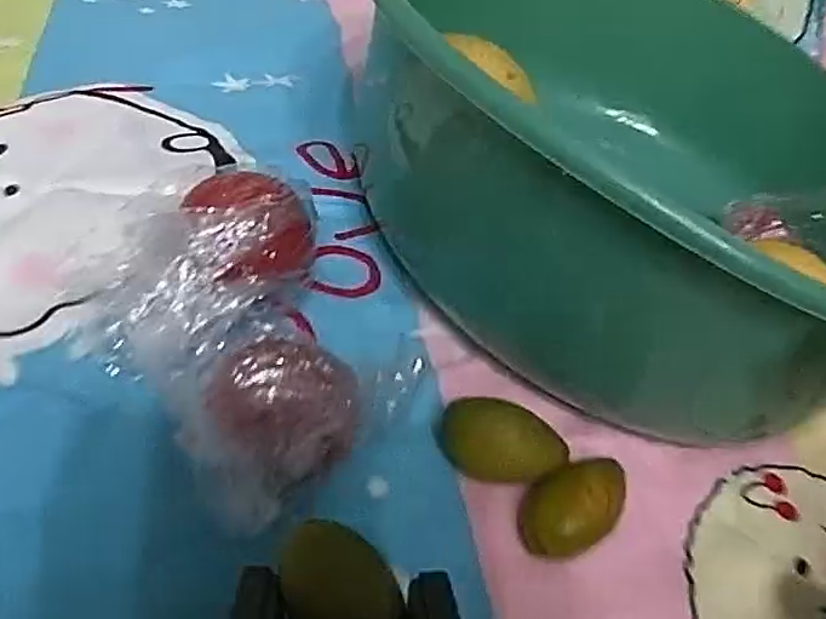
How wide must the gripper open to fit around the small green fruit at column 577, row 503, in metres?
The real-world width of the small green fruit at column 577, row 503 is close to 0.019 m.
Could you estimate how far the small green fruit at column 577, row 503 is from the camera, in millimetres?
The z-distance from the camera to the small green fruit at column 577, row 503 is 154 mm.
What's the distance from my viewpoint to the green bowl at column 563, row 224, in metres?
The depth of the green bowl at column 563, row 224 is 0.142 m.
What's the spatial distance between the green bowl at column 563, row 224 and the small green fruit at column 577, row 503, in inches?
Measured point to point, the green bowl at column 563, row 224 and the small green fruit at column 577, row 503 are 2.3 in apart.
